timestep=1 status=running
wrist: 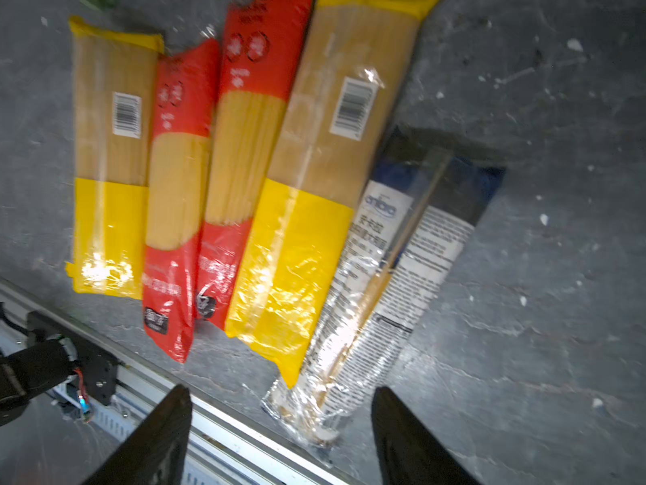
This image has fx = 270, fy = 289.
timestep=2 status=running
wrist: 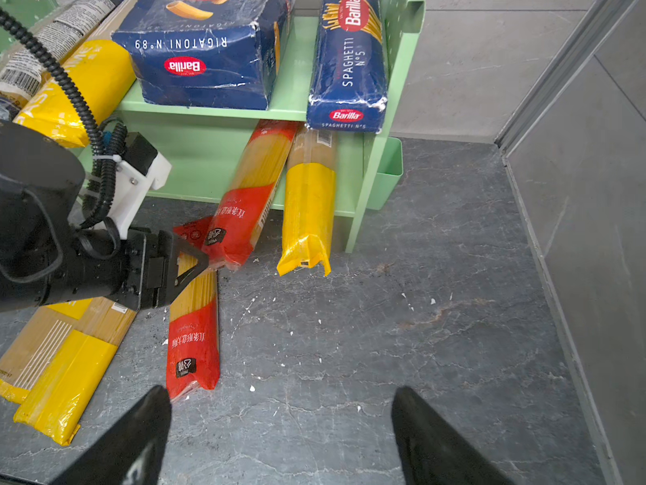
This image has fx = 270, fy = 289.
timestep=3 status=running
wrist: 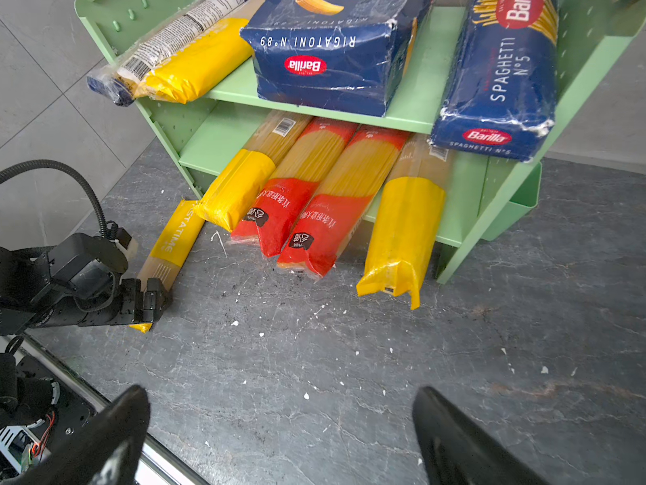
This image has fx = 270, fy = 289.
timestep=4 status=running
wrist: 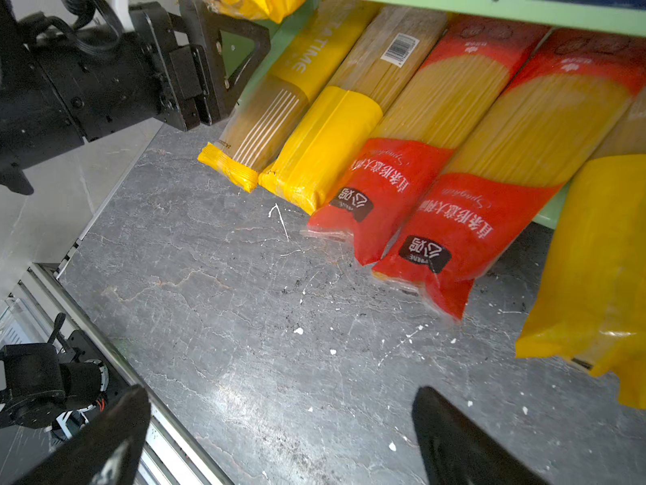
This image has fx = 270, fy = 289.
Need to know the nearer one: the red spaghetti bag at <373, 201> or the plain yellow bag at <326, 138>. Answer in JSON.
{"answer": "red spaghetti bag"}
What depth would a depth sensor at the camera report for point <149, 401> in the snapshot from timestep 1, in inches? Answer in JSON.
{"answer_in": 13.1}
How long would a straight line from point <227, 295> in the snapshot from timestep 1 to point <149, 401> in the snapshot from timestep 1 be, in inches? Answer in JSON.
{"answer_in": 8.9}
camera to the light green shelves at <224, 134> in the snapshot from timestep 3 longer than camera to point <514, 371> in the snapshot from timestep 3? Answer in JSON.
{"answer": true}
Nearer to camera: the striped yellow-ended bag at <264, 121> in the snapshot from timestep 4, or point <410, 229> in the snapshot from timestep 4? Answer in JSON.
{"answer": "point <410, 229> in the snapshot from timestep 4"}
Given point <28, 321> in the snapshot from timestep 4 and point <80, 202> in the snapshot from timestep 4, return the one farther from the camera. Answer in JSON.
{"answer": "point <80, 202> in the snapshot from timestep 4"}
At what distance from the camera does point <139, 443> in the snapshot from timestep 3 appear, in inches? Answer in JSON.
{"answer_in": 3.1}
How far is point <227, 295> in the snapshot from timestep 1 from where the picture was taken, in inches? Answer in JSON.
{"answer_in": 9.7}
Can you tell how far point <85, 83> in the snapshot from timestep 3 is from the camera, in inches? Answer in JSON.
{"answer_in": 22.4}
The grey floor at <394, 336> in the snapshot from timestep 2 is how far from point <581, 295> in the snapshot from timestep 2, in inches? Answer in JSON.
{"answer_in": 13.1}
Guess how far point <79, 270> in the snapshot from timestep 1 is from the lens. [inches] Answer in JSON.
{"answer_in": 10.6}
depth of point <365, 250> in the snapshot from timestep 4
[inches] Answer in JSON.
{"answer_in": 9.5}
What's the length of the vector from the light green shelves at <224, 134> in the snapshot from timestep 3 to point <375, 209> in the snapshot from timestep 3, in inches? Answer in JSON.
{"answer_in": 12.4}
